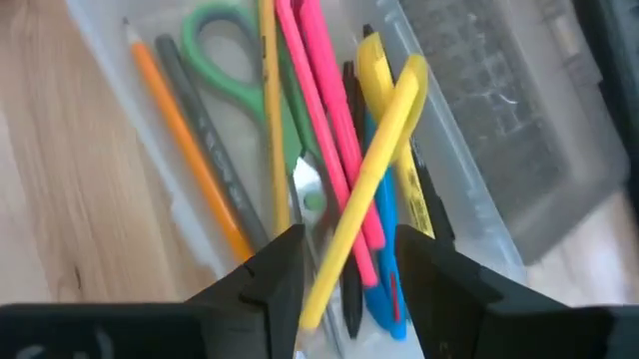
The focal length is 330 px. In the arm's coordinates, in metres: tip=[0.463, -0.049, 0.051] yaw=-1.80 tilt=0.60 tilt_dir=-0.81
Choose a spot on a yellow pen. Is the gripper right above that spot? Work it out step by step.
Yellow pen: at (281, 205)
Where the gripper would land: (299, 233)
Error right in the image ≈ -0.014 m
Error up in the image ≈ 0.012 m
Image right, in the arm's axes = (cos(yaw), sin(yaw)) = (cos(-1.80), sin(-1.80)) = (-0.227, -0.974)
Image up, in the arm's axes = (-sin(yaw), cos(yaw)) = (0.974, -0.227)
Move = error right × image right + error up × image up = -0.014 × (-0.227, -0.974) + 0.012 × (0.974, -0.227) = (0.015, 0.011) m
Goal = tip + move = (0.463, -0.049) + (0.015, 0.011) = (0.478, -0.038) m
Length of the move = √(0.015² + 0.011²) = 0.019 m
Lined up (within 0.02 m)? 0.019 < 0.02, so yes
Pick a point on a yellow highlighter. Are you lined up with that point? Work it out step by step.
Yellow highlighter: at (397, 123)
Where the gripper would land: (299, 233)
Error right in the image ≈ 0.037 m
Error up in the image ≈ 0.052 m
Image right, in the arm's axes = (cos(yaw), sin(yaw)) = (cos(-1.80), sin(-1.80)) = (-0.227, -0.974)
Image up, in the arm's axes = (-sin(yaw), cos(yaw)) = (0.974, -0.227)
Move = error right × image right + error up × image up = 0.037 × (-0.227, -0.974) + 0.052 × (0.974, -0.227) = (0.042, -0.048) m
Goal = tip + move = (0.463, -0.049) + (0.042, -0.048) = (0.505, -0.097) m
Length of the move = √(0.042² + (-0.048)²) = 0.064 m
Lined up (within 0.02 m)? 0.064 ≥ 0.02, so no
